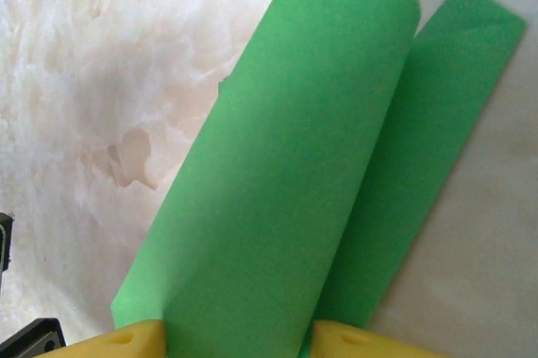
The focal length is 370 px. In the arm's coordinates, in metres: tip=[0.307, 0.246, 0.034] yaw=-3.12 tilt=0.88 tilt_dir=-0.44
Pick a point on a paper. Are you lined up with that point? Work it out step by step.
Paper: at (293, 186)
Where the gripper would land if it went straight down: (238, 339)
Error right in the picture ≈ 0.018 m
Error up in the picture ≈ 0.040 m
Picture right, in the arm's axes = (cos(yaw), sin(yaw)) = (cos(-3.12), sin(-3.12)) = (-1.000, -0.022)
Picture up, in the arm's axes = (-sin(yaw), cos(yaw)) = (0.022, -1.000)
Move = error right * picture right + error up * picture up = 0.018 * (-1.000, -0.022) + 0.040 * (0.022, -1.000) = (-0.017, -0.040) m
New position = tip + move = (0.307, 0.246) + (-0.017, -0.040) = (0.290, 0.206) m
Distance to move = sqrt((-0.017)^2 + (-0.040)^2) = 0.043 m
Lined up (within 0.02 m)? 0.043 >= 0.02, so no
